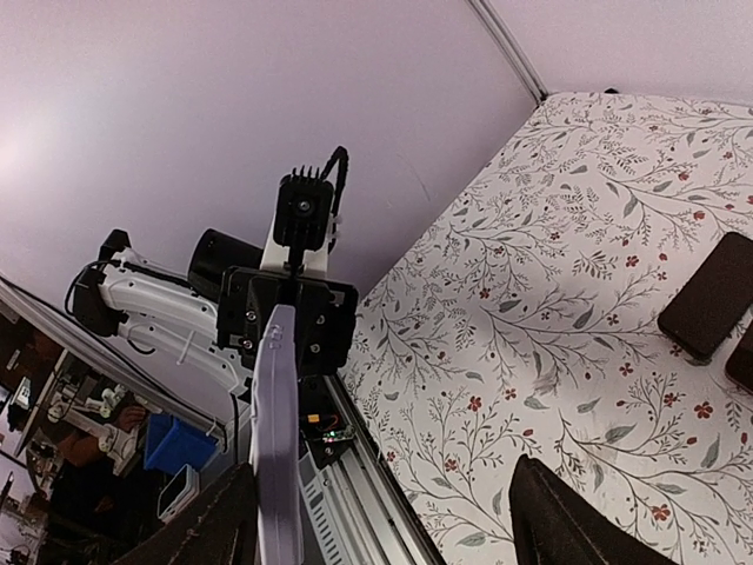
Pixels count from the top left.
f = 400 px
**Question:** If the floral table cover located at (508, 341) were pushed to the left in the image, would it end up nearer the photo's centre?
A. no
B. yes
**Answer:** B. yes

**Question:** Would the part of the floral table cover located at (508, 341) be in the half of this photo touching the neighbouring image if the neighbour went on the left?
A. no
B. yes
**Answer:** A. no

